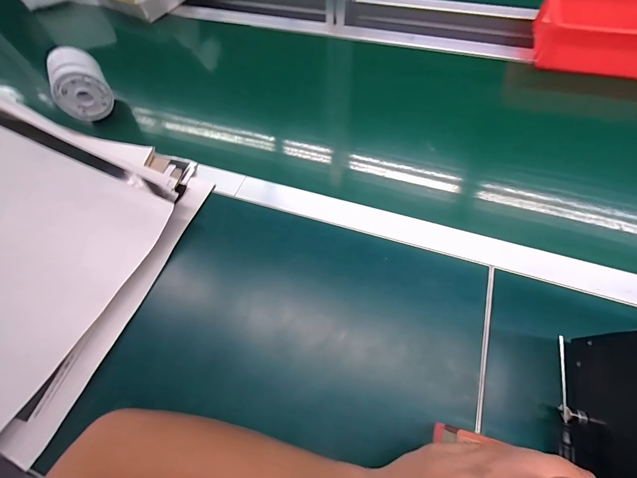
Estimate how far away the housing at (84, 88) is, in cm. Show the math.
Edge pixels: (80, 49), (80, 120)
Real size: about 12.1 cm
Size in pixels = 120 - 49 = 71 px
Focal length: about 280 px
Depth = focal length * real size / size in pixels = 280 * 12.1 / 71 = 47.7 cm
